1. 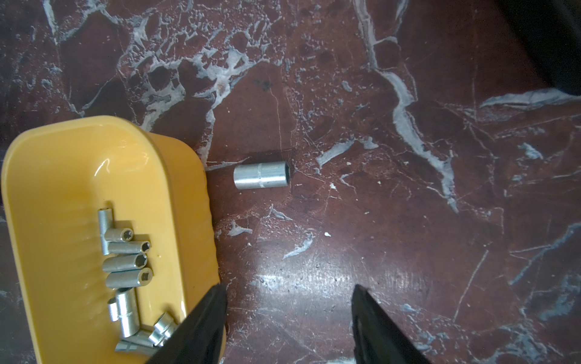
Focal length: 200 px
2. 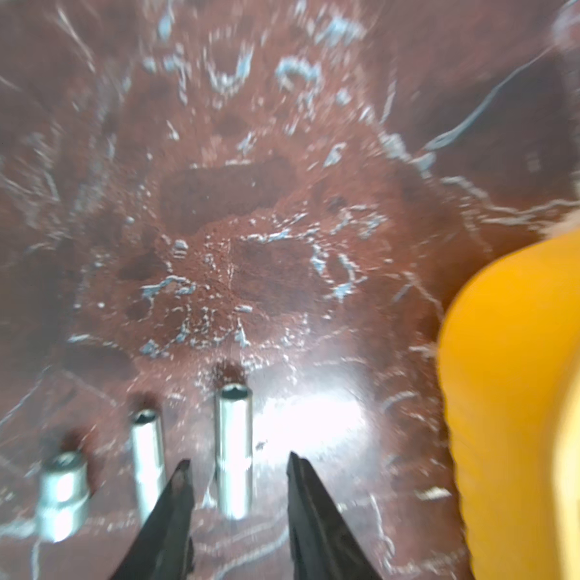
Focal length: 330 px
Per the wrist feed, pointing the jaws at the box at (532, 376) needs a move up.
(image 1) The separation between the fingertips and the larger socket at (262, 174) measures 3.7 inches.
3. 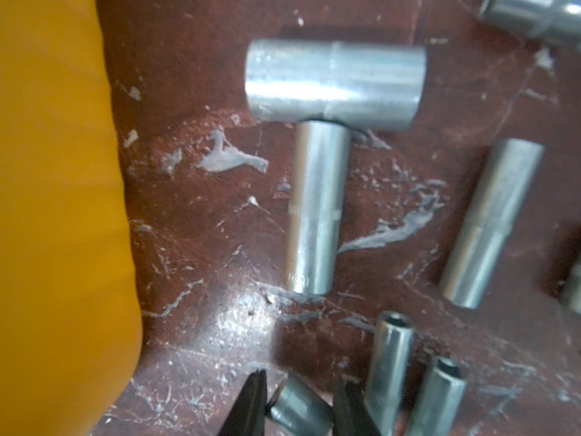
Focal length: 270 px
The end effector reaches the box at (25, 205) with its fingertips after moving 2.7 inches left, 2.5 inches up and 0.1 inches back.
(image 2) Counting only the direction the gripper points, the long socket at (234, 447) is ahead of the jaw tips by 1.0 inches.
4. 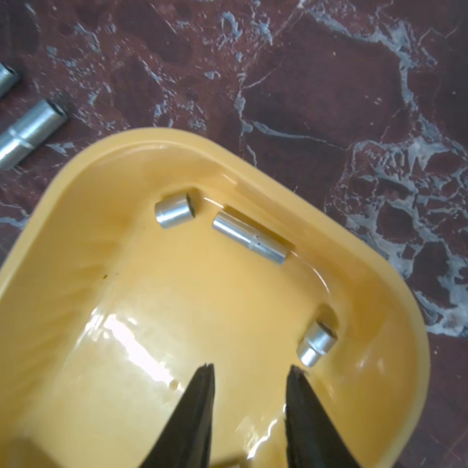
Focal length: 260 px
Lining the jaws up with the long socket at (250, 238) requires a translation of 0.0 inches right and 0.6 inches up.
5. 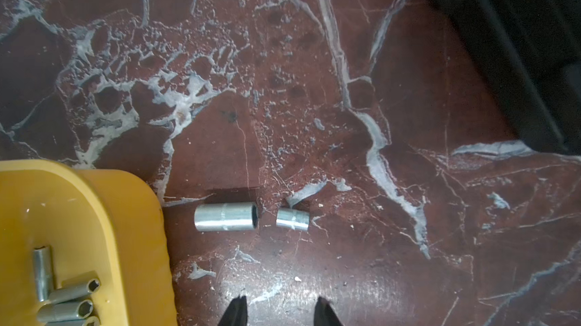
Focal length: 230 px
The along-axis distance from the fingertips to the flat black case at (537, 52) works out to 2.5 inches.
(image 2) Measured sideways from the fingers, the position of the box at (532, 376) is 3.1 inches right.
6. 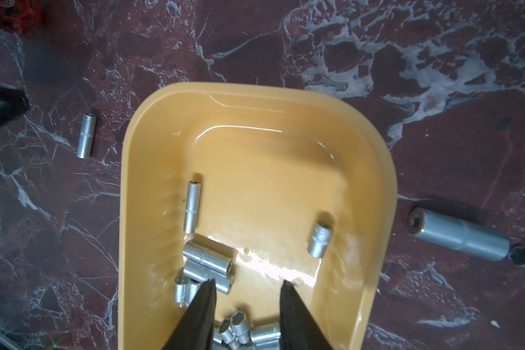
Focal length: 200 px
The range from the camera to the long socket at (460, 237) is 5.1 inches.
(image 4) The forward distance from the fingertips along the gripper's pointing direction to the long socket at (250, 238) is 2.9 inches.
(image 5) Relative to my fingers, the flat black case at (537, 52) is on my right.
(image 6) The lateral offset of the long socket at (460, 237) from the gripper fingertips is 5.4 inches right.
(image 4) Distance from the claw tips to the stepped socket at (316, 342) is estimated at 2.7 inches.
